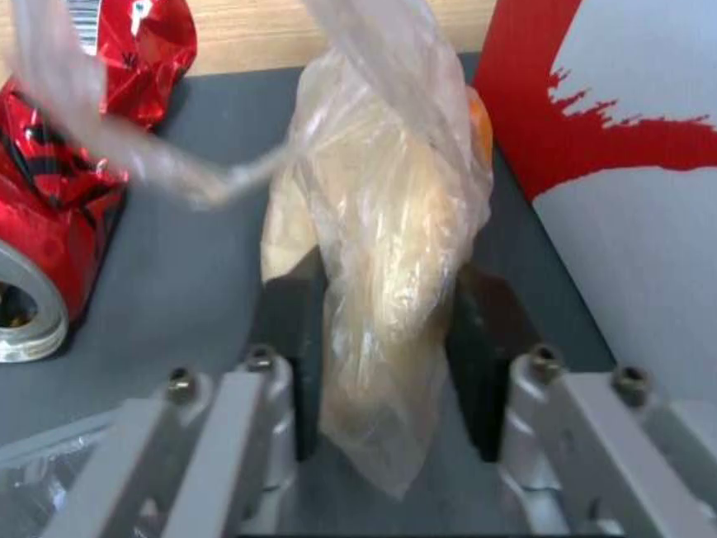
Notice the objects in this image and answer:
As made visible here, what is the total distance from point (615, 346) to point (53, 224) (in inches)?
7.52

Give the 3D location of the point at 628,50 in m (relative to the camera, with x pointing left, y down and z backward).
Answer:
(-0.082, -0.050, -0.122)

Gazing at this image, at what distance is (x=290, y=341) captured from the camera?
0.091 meters

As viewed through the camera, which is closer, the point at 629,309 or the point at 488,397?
the point at 488,397

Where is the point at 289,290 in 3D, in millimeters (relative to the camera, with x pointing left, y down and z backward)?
(18, 4, -105)

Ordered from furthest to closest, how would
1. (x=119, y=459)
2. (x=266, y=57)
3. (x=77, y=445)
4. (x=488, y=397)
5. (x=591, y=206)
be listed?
(x=266, y=57) > (x=591, y=206) > (x=77, y=445) > (x=488, y=397) > (x=119, y=459)

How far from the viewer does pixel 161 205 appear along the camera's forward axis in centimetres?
17.3

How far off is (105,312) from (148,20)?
94 millimetres

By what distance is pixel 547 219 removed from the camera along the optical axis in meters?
0.174

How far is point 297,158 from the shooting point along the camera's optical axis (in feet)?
0.426

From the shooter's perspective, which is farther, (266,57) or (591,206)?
(266,57)

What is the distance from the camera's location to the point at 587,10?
136 millimetres

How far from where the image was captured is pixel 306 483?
0.416 ft

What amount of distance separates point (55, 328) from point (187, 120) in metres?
0.101

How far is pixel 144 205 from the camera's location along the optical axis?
0.171 meters

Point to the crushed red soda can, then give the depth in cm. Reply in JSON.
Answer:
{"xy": [28, 203], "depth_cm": 11.4}

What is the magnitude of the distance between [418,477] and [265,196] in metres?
0.109

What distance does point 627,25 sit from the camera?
121 millimetres
